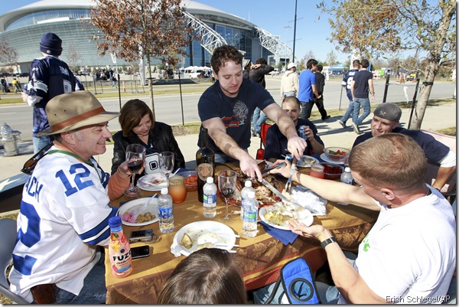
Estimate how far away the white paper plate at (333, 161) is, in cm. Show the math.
Edges: (319, 156), (344, 160)
Physical size ~ 32.5 cm
Size in the image = sqrt((344 - 319)**2 + (160 - 156)**2) = 25 px
Focal length ~ 260 px
Depth = focal length * physical size / size in the image = 260 * 32.5 / 25 = 338.0 cm
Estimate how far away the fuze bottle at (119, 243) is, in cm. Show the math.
Edges: (114, 216), (123, 277)
Physical size ~ 34.8 cm
Size in the image = sqrt((123 - 114)**2 + (277 - 216)**2) = 62 px
Depth = focal length * physical size / size in the image = 260 * 34.8 / 62 = 145.9 cm
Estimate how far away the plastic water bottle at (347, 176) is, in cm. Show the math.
Edges: (346, 166), (346, 183)
Physical size ~ 17.3 cm
Size in the image = 183 - 166 = 17 px
Depth = focal length * physical size / size in the image = 260 * 17.3 / 17 = 264.6 cm
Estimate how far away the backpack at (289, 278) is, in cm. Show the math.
Edges: (264, 302), (320, 302)
Physical size ~ 34.1 cm
Size in the image = 320 - 264 = 56 px
Depth = focal length * physical size / size in the image = 260 * 34.1 / 56 = 158.3 cm
